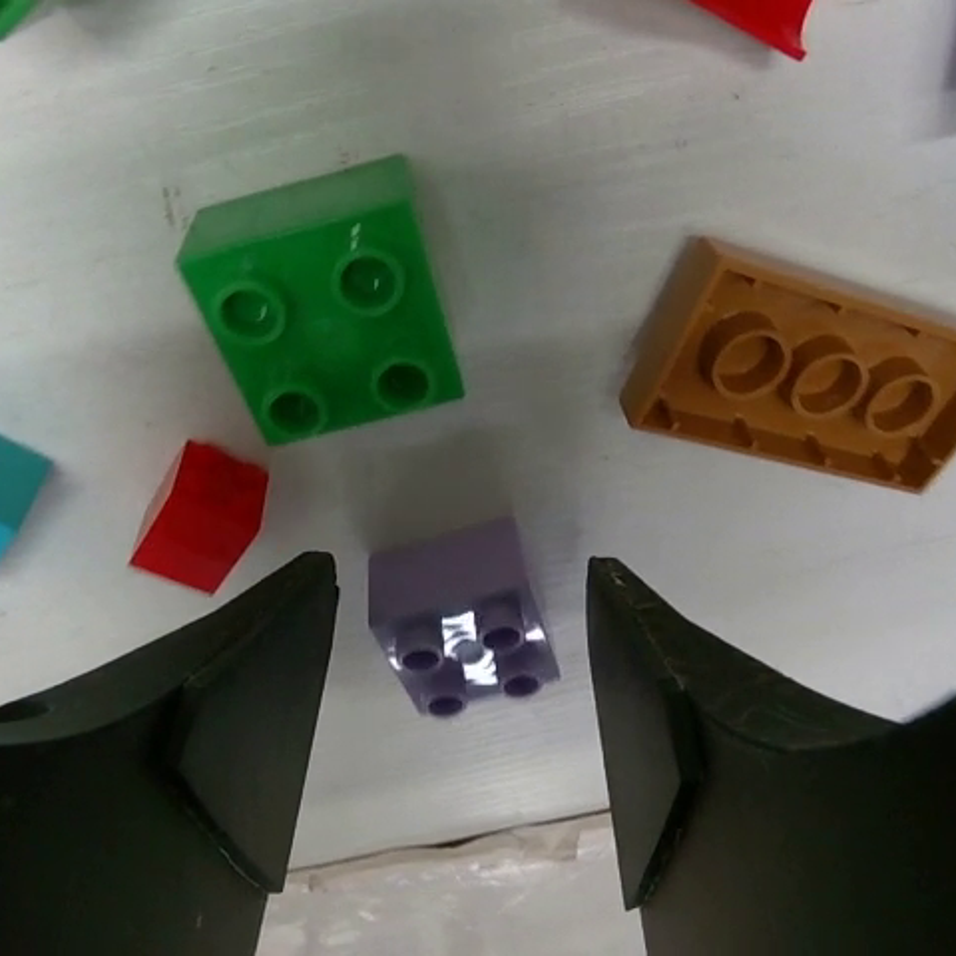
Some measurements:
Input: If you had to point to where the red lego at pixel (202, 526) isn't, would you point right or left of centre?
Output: right
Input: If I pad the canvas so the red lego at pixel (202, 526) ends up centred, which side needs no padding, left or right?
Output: right
